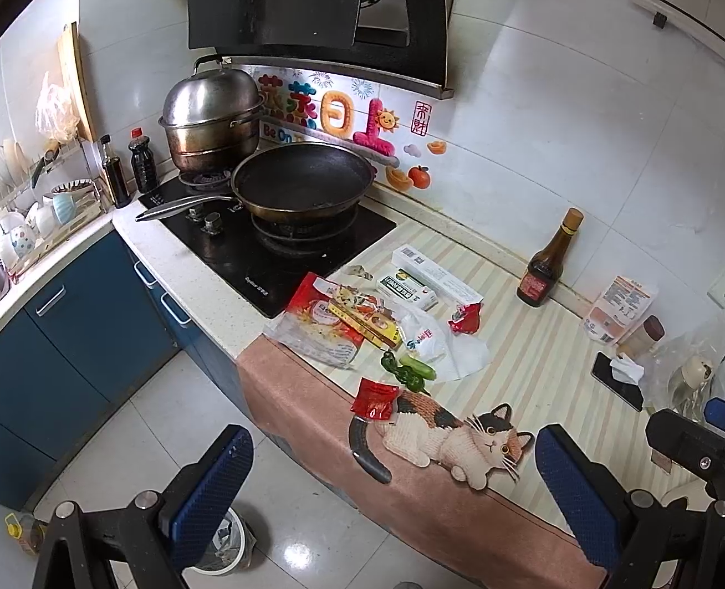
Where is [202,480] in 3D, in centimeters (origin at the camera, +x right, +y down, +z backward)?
(-4.7, 5.1, -7.7)

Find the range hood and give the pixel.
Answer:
(330, 17)

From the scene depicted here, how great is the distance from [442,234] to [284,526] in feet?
3.537

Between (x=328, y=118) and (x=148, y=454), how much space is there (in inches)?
54.46

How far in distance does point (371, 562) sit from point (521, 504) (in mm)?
798

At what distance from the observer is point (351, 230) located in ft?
2.587

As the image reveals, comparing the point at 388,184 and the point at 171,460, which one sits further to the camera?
the point at 171,460

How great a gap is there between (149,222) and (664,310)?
1.294 m

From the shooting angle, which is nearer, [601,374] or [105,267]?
[601,374]

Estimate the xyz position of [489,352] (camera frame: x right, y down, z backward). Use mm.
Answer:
(237, 105, -590)

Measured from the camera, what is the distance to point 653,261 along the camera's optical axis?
0.486 meters

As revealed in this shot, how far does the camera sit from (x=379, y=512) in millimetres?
518

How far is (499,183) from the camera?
657mm

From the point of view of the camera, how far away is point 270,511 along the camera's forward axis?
0.987m

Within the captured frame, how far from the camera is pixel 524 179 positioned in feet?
2.003

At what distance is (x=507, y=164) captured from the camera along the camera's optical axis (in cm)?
61.7

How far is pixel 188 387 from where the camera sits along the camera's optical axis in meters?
1.283

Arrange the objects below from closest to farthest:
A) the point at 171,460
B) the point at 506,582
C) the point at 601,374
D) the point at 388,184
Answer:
the point at 506,582
the point at 601,374
the point at 388,184
the point at 171,460
